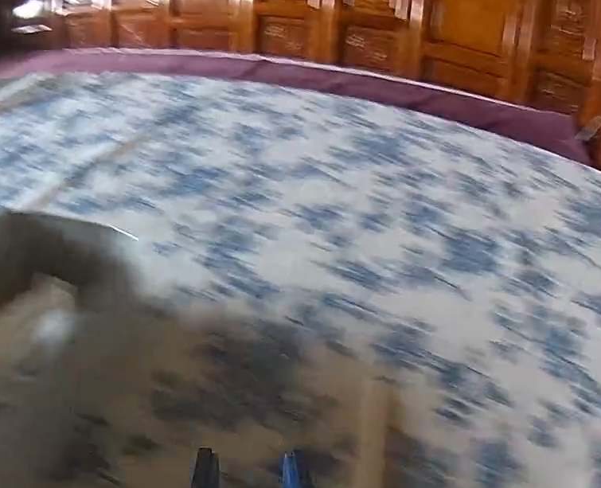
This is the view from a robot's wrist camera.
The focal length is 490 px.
depth from camera for the spot at pixel x=583, y=114
1: 66 cm
2: 101 cm
=> 2
Taking depth into account, what's the distance between the spot at pixel x=354, y=34 and the spot at pixel x=261, y=348?
1: 457 cm
2: 936 cm
3: 223 cm
4: 109 cm
=> 4
Estimate depth: the spot at pixel x=265, y=239.
1: 34 cm
2: 60 cm
=> 1
what is distance of the spot at pixel x=41, y=171 to the camera
1: 22 cm
2: 43 cm
=> 2
closer one? the spot at pixel x=261, y=348 / the spot at pixel x=112, y=397
1: the spot at pixel x=112, y=397
2: the spot at pixel x=261, y=348
=> 1
How much is the distance from the spot at pixel x=265, y=239 to the spot at pixel x=41, y=171?
1: 45 cm
2: 25 cm
=> 2
